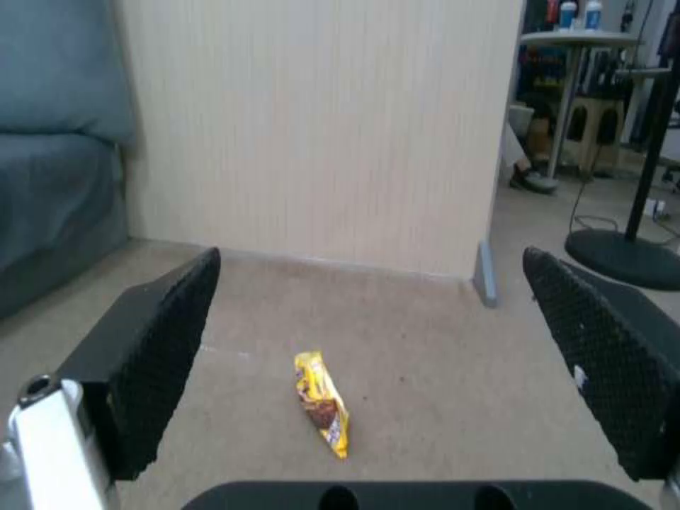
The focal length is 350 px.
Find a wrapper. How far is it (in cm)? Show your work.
Location: (323, 405)
Endpoints: (306, 413), (340, 397)
Span in pixels = sqrt((340 - 306)^2 + (413 - 397)^2) = 38 px
Physical span ≈ 6.9 cm
Depth = focal length * physical span / span in pixels = 350 * 6.9 / 38 = 63.6 cm
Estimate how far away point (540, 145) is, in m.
3.168
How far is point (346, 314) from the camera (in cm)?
95.8
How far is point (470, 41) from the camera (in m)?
0.937
